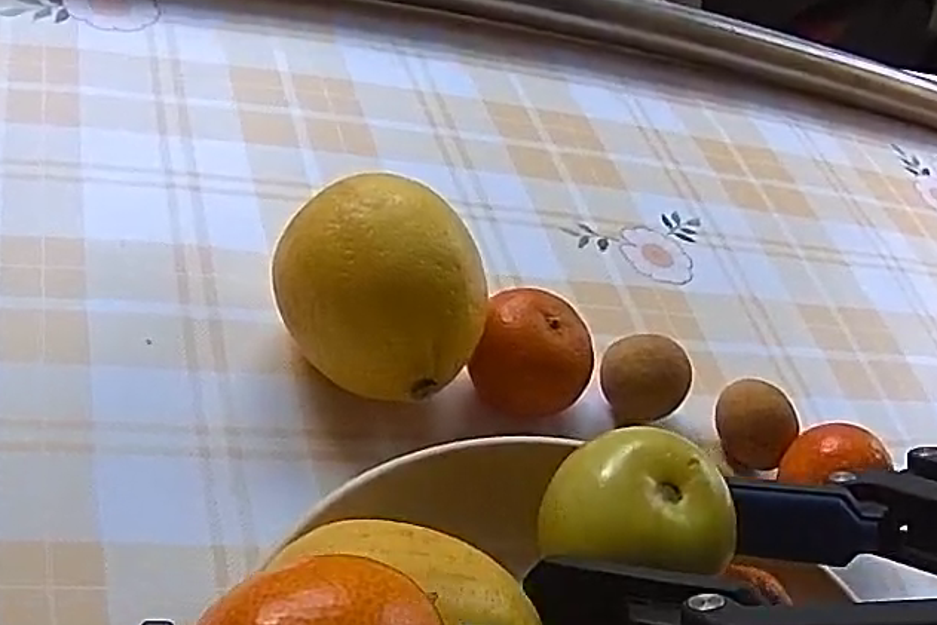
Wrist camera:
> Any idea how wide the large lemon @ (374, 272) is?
The large lemon @ (374, 272) is roughly 0.05 m across.
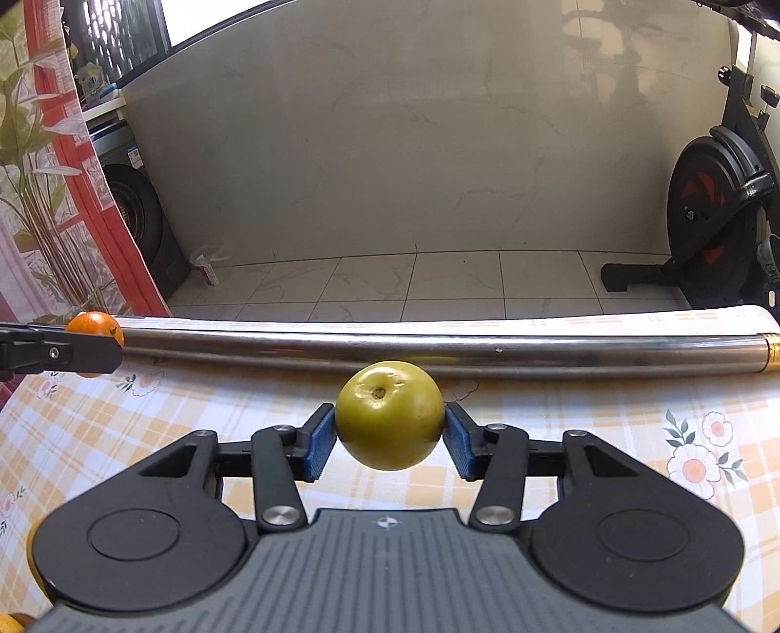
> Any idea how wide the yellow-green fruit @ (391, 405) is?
The yellow-green fruit @ (391, 405) is roughly 0.04 m across.
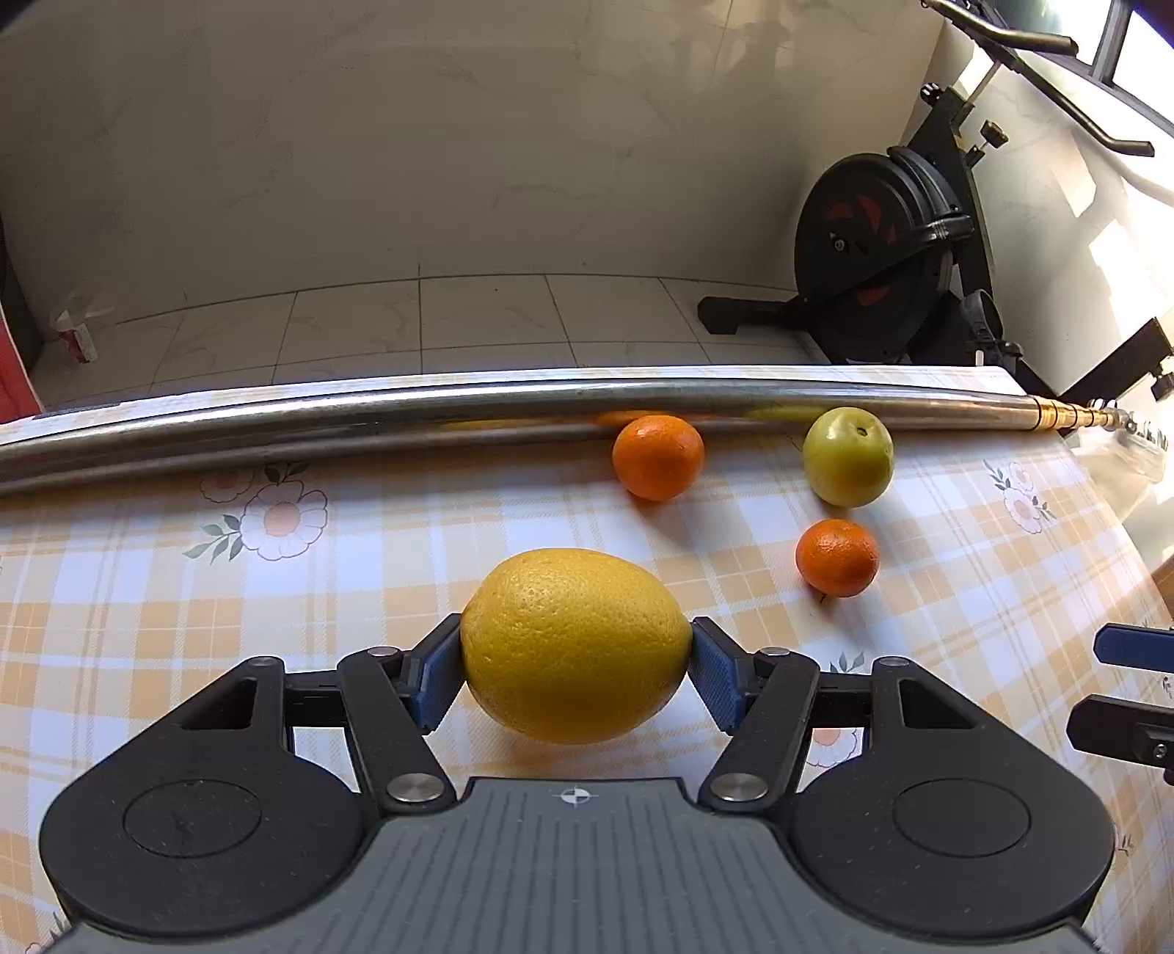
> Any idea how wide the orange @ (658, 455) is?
The orange @ (658, 455) is roughly 0.04 m across.
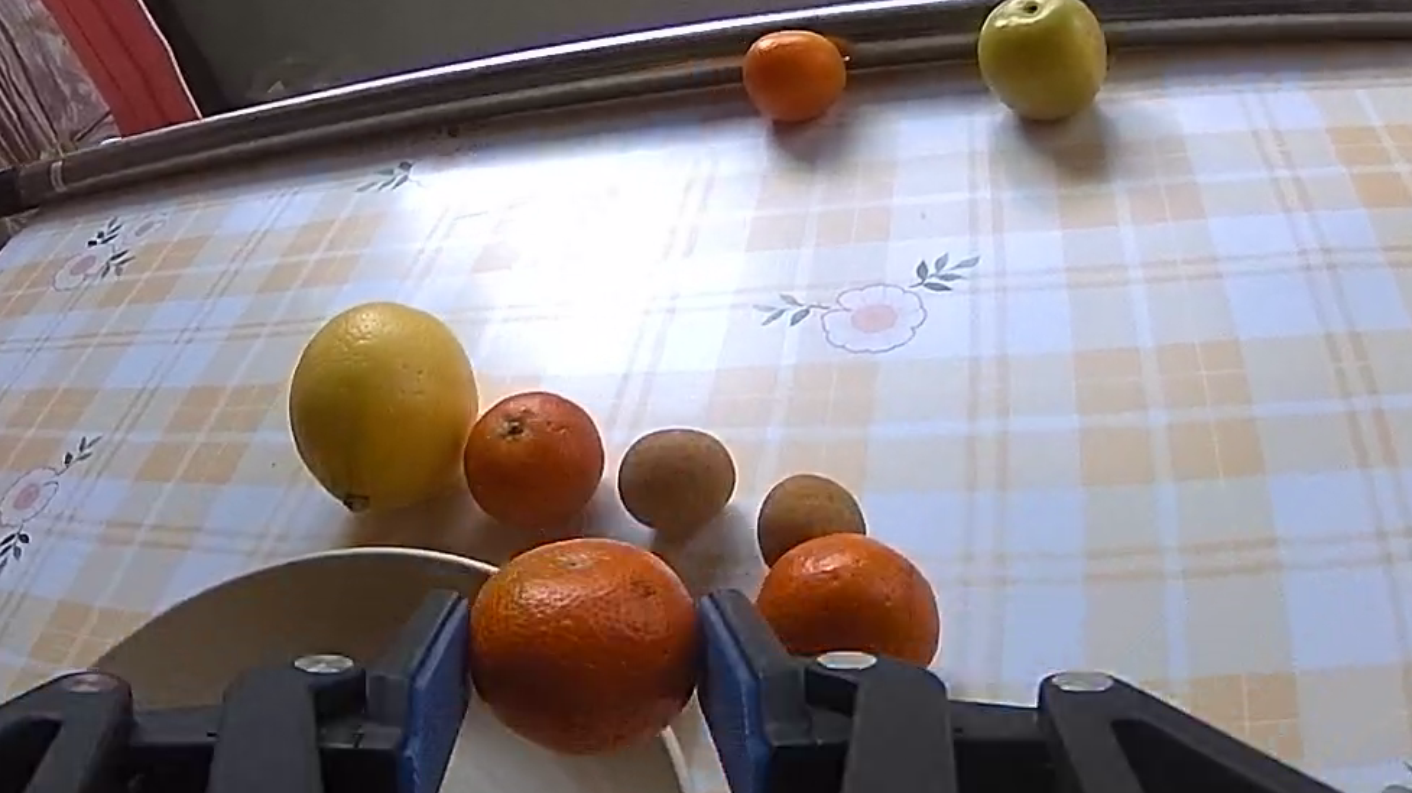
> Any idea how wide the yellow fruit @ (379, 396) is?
The yellow fruit @ (379, 396) is roughly 0.05 m across.
